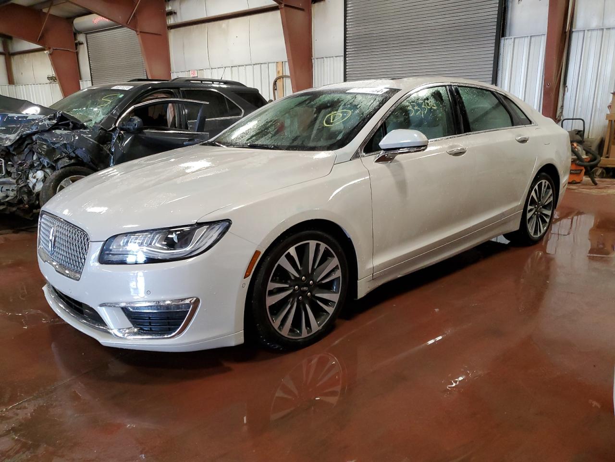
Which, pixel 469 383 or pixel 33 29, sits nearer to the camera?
pixel 469 383

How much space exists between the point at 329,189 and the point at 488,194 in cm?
148

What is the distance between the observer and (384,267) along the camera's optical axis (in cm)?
268

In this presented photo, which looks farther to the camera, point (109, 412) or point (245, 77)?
point (245, 77)

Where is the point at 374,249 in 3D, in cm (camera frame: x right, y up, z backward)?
(37, -10, -259)

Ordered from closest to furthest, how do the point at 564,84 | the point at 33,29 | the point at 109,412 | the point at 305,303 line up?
the point at 109,412, the point at 305,303, the point at 564,84, the point at 33,29

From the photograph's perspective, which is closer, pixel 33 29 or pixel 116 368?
pixel 116 368

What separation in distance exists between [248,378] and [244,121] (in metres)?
1.87

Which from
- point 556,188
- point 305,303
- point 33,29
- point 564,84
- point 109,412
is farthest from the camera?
point 33,29

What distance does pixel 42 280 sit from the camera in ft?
11.7

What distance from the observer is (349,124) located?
2.71 meters

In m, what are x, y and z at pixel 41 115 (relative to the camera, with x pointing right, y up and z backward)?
(-2.81, 1.22, -4.96)

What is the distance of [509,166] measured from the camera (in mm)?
3395

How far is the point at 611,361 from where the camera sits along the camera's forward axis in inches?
90.0

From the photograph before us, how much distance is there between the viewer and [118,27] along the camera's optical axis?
1434 cm

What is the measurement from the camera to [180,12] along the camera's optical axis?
12617 mm

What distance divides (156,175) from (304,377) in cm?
127

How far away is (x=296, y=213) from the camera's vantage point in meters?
2.20

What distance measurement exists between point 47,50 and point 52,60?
313mm

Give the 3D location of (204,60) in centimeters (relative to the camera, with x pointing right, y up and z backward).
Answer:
(-281, 464, -1281)

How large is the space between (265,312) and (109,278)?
2.30 feet

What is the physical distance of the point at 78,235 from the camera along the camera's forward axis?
2.14 metres

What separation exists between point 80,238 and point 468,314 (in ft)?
7.08
